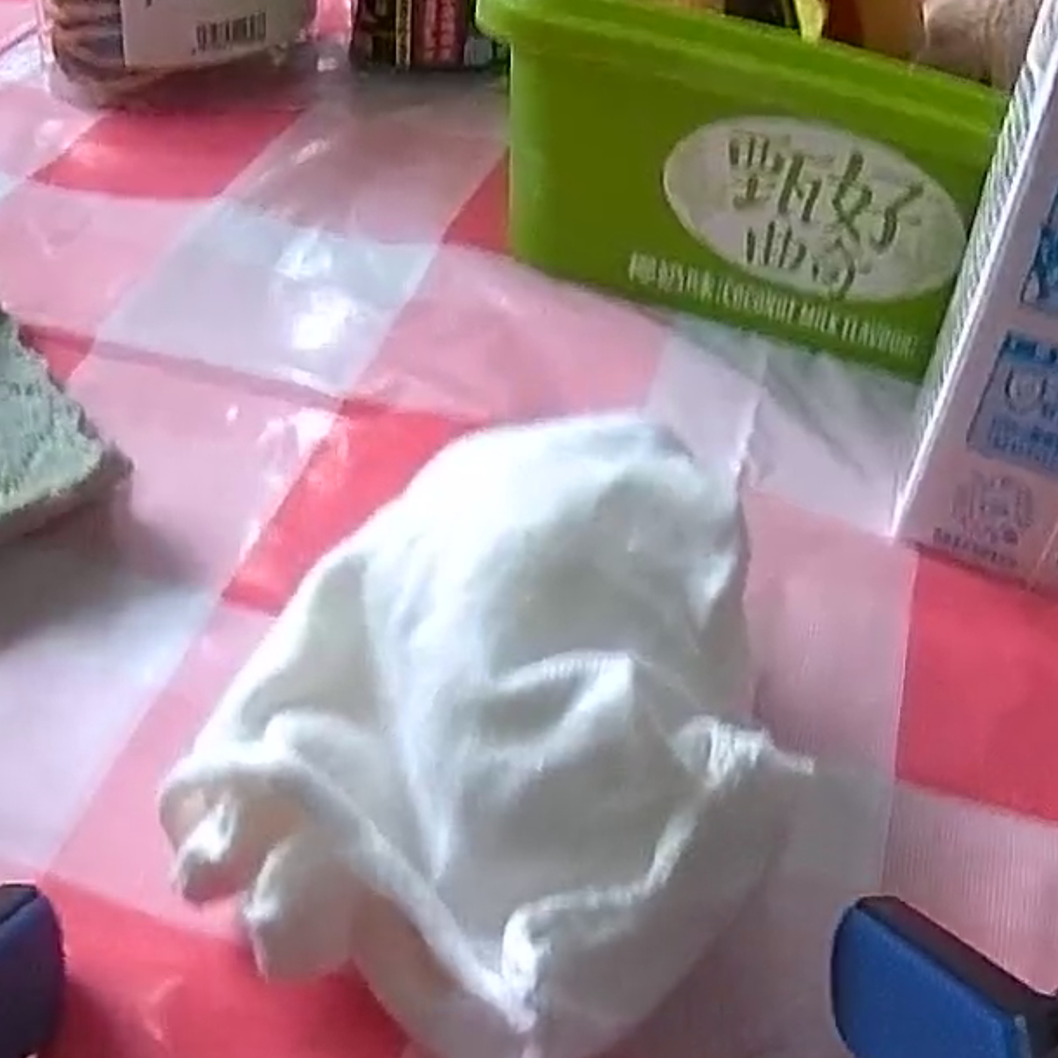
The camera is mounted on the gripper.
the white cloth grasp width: 7.7 cm
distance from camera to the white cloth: 13.9 cm
